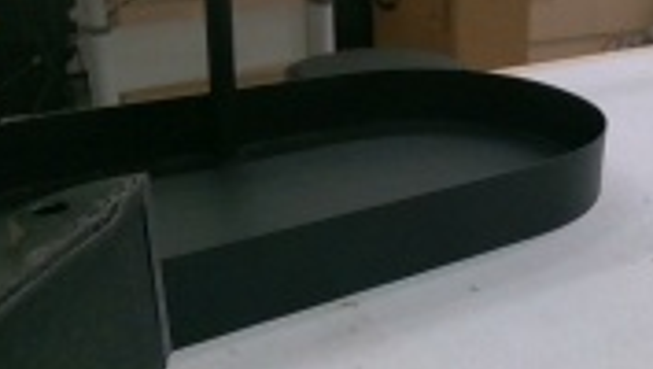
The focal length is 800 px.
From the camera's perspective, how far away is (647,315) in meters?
0.246

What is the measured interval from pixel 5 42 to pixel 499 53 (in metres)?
1.493

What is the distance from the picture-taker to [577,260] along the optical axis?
0.932ft

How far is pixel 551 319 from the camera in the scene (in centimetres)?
24.9

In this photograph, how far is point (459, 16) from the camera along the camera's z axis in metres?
2.263

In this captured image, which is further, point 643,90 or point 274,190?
point 643,90

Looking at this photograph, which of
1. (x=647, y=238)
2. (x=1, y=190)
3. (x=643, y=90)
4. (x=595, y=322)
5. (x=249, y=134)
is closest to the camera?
(x=595, y=322)

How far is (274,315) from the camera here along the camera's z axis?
0.859 feet

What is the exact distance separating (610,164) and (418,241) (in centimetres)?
14.4

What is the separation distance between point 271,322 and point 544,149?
0.616ft

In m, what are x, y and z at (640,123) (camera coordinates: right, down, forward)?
(0.176, -0.034, 0.429)

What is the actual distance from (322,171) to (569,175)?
0.123 meters

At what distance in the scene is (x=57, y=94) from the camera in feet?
8.667

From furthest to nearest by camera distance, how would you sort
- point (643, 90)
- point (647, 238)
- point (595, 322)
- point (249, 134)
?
point (643, 90) → point (249, 134) → point (647, 238) → point (595, 322)

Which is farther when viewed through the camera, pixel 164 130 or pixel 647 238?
pixel 164 130

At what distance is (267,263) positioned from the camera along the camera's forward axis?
9.94 inches

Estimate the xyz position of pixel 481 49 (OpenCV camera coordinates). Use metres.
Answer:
(0.463, -0.401, 2.339)

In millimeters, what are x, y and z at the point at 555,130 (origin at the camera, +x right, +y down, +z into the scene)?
(115, -27, 389)

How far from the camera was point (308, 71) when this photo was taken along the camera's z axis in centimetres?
133.4

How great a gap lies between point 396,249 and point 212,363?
0.071m

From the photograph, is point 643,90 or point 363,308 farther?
point 643,90

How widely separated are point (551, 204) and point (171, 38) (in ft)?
5.807

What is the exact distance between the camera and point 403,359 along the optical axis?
0.235 m
